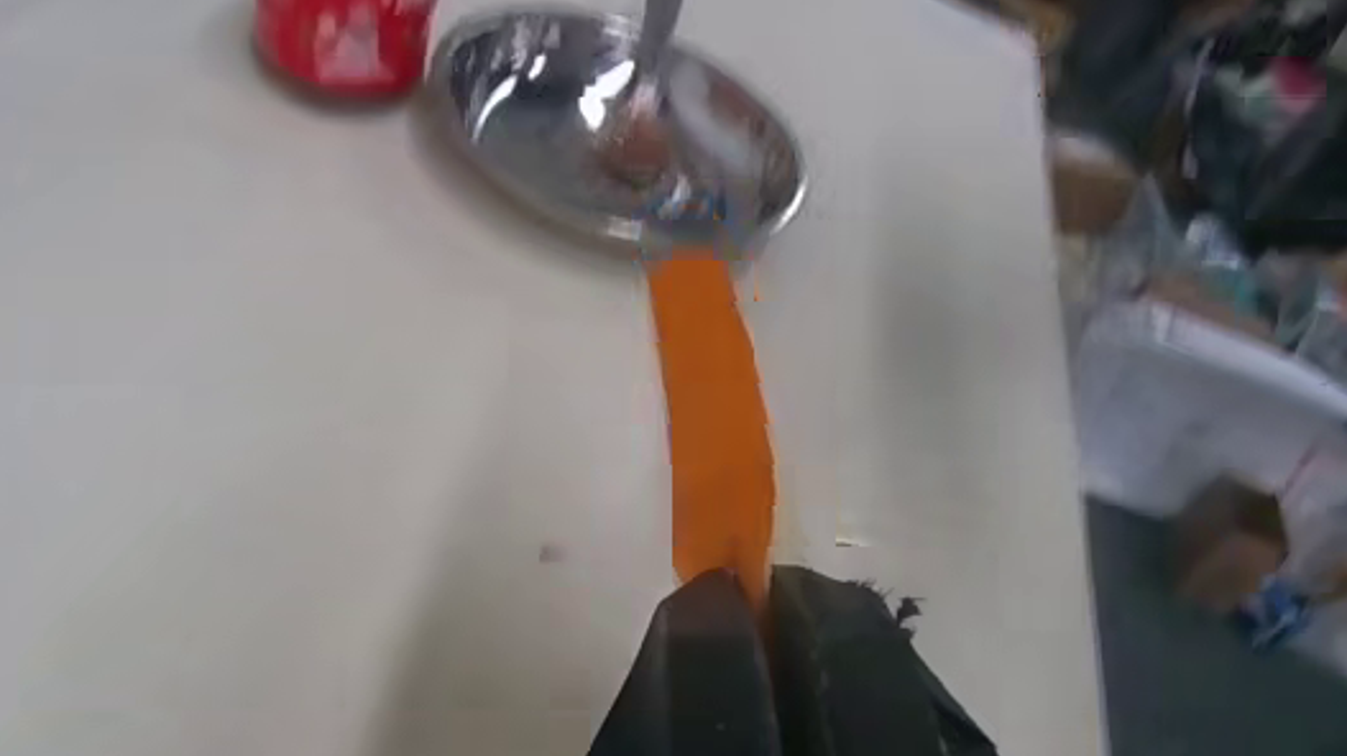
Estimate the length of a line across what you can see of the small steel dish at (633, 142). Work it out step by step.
True size ≈ 14.3 cm
Edges: (442, 39), (784, 224)
Size in pixels = √((784 - 442)² + (224 - 39)²) = 389 px
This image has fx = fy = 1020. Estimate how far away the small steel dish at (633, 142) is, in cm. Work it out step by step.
Distance = focal length · true size / size in pixels = 1020 · 14.3 / 389 = 37.5 cm
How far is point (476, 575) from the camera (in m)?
0.253
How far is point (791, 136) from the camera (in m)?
0.394
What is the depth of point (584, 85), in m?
0.404
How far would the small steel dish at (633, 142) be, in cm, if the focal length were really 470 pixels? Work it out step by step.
Distance = focal length · true size / size in pixels = 470 · 14.3 / 389 = 17.3 cm
